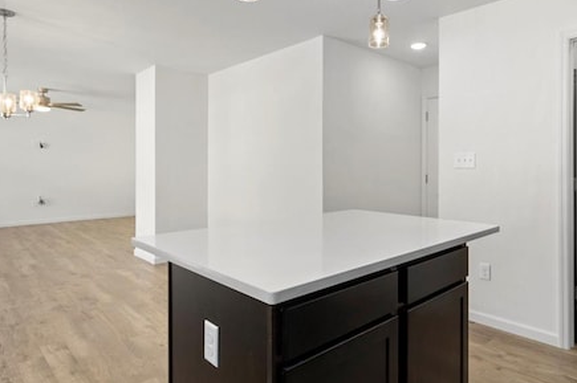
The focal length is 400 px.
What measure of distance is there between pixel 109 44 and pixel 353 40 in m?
2.54

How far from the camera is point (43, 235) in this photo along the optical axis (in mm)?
7499

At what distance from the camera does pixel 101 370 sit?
2606mm

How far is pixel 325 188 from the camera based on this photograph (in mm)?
3796

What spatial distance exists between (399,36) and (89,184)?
7.94 metres

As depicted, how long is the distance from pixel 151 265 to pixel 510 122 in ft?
14.2

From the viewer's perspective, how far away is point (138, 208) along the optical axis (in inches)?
230

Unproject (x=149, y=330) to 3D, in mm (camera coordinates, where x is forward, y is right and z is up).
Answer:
(3187, -1036, -1046)

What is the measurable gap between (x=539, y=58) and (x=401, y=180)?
2.15 metres

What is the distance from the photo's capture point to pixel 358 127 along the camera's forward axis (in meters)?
4.05

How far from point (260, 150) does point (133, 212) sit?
249 inches

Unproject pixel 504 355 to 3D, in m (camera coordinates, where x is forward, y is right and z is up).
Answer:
(2.54, 1.43, -1.08)

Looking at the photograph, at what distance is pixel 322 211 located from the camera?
380 cm

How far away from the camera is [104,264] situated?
531 centimetres

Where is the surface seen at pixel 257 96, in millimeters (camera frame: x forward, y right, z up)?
(4718, -346, 1141)

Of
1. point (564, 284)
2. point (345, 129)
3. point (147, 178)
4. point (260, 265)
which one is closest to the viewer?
point (260, 265)

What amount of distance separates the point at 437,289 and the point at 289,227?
0.78 meters

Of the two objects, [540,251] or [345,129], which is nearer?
[540,251]

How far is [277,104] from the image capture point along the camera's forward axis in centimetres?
436

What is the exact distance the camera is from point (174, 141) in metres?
5.47

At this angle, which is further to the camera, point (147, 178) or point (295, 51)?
point (147, 178)

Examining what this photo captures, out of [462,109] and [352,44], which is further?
[352,44]

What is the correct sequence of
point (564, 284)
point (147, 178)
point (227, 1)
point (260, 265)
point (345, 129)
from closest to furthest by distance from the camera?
point (260, 265) < point (564, 284) < point (227, 1) < point (345, 129) < point (147, 178)
